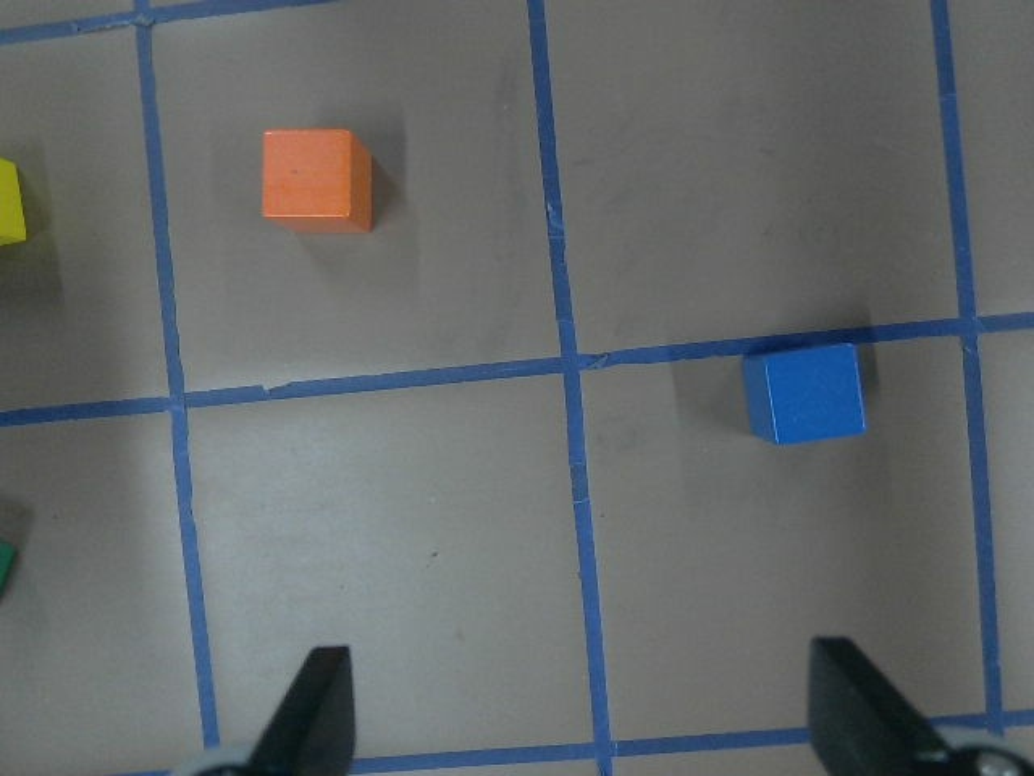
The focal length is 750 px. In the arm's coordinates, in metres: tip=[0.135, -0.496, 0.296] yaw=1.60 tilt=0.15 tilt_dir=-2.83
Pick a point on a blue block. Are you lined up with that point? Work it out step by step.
Blue block: at (802, 392)
Going straight down, the gripper lands at: (564, 500)
Offset right in the picture ≈ 0.128 m
Offset up in the picture ≈ 0.061 m
Picture right, in the arm's axes = (cos(yaw), sin(yaw)) = (cos(1.60), sin(1.60)) = (-0.029, 1.000)
Picture up, in the arm's axes = (-sin(yaw), cos(yaw)) = (-1.000, -0.029)
Move = offset right × picture right + offset up × picture up = 0.128 × (-0.029, 1.000) + 0.061 × (-1.000, -0.029) = (-0.065, 0.126) m
Target = tip + move = (0.135, -0.496) + (-0.065, 0.126) = (0.070, -0.370) m
Distance to move = √((-0.065)² + 0.126²) = 0.142 m
Lined up (within 0.02 m)? 0.142 ≥ 0.02, so no
